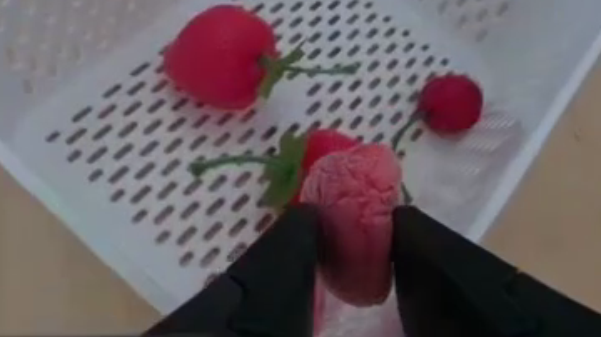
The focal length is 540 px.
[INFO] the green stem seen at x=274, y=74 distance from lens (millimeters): 212
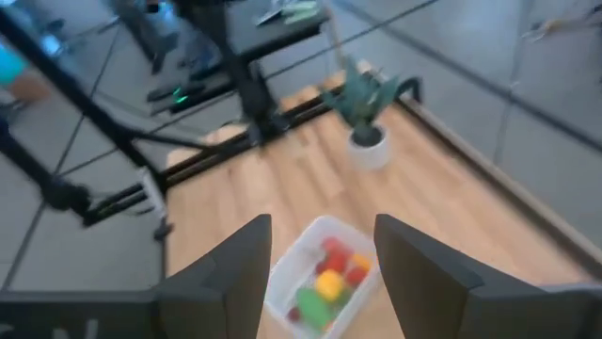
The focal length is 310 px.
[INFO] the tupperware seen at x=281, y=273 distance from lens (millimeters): 570
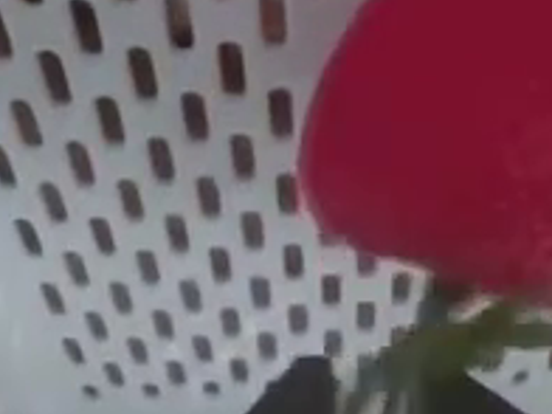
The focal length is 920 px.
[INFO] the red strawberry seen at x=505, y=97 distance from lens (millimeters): 106
